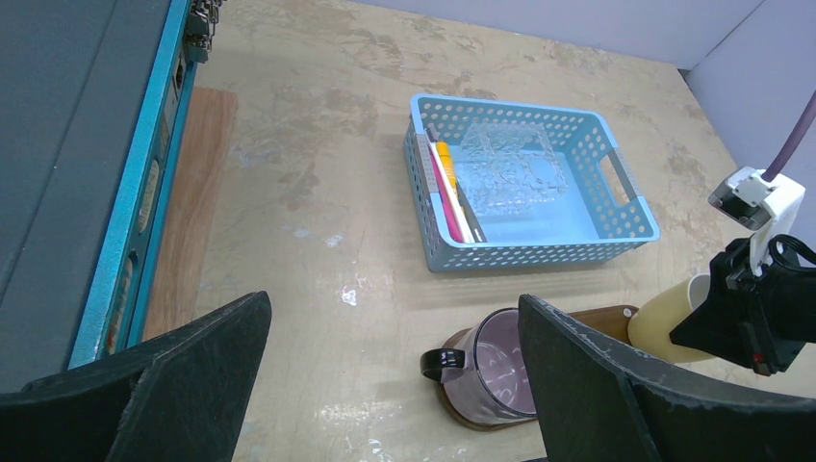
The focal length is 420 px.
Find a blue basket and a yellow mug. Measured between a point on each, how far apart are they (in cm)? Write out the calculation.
Blue basket: at (585, 228), depth ≈ 59.1 cm
Yellow mug: at (664, 312), depth ≈ 43.2 cm
Offset across the image ≈ 9.1 cm
Depth offset = 59.1 - 43.2 = 15.9 cm
Total distance = √(offset across the image² + depth offset²) = √(9.1² + 15.9²) = 18.3 cm
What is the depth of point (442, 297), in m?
0.478
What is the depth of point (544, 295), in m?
0.519
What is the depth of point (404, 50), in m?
0.671
